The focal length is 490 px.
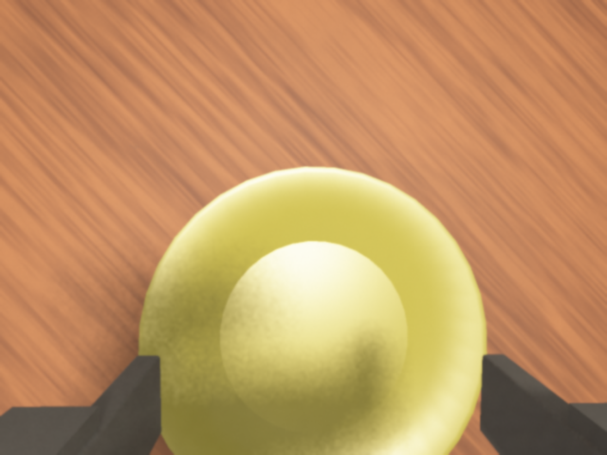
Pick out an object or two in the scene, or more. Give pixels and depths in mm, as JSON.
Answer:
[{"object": "plate", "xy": [315, 322], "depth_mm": 276}]

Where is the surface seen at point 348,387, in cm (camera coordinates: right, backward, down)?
(2.5, -27.5, 9.0)

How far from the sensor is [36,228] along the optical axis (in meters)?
0.27

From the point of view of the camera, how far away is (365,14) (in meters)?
0.30

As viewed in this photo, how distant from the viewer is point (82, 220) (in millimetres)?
272

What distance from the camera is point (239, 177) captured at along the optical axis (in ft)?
0.93

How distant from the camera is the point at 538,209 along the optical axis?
298 mm

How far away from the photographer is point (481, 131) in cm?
29.9

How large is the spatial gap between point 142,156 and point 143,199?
0.97 inches

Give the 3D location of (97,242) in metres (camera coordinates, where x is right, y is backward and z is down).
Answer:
(-0.115, -0.272, 0.008)

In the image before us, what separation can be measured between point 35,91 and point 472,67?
258 mm

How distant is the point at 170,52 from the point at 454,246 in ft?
0.65

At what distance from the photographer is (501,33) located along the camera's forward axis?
0.30 m

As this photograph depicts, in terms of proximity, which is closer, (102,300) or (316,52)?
(102,300)

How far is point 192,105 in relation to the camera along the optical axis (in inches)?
11.14

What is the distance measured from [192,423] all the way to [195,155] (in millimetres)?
146

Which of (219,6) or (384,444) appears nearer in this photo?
(384,444)

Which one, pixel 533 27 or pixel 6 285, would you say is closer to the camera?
pixel 6 285
